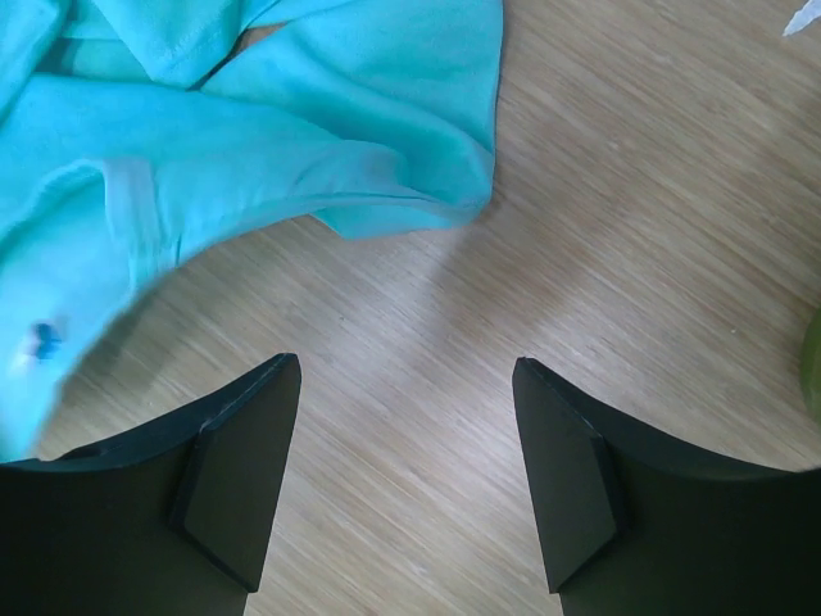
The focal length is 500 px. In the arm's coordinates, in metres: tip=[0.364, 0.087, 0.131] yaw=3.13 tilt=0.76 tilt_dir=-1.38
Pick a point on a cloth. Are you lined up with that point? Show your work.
Cloth: at (352, 121)
Where the gripper would land if lowered vertically: (450, 313)
Error right in the image ~ -0.045 m
Error up in the image ~ 0.094 m
Image right, in the arm's axes = (cos(yaw), sin(yaw)) = (cos(3.13), sin(3.13)) = (-1.000, 0.012)
Image up, in the arm's axes = (-sin(yaw), cos(yaw)) = (-0.012, -1.000)
Move = error right * image right + error up * image up = -0.045 * (-1.000, 0.012) + 0.094 * (-0.012, -1.000) = (0.044, -0.095) m
Target = tip + move = (0.364, 0.087) + (0.044, -0.095) = (0.408, -0.008) m
Length of the move = sqrt(0.044**2 + (-0.095)**2) = 0.105 m
Lined up (within 0.02 m)? 0.105 >= 0.02, so no
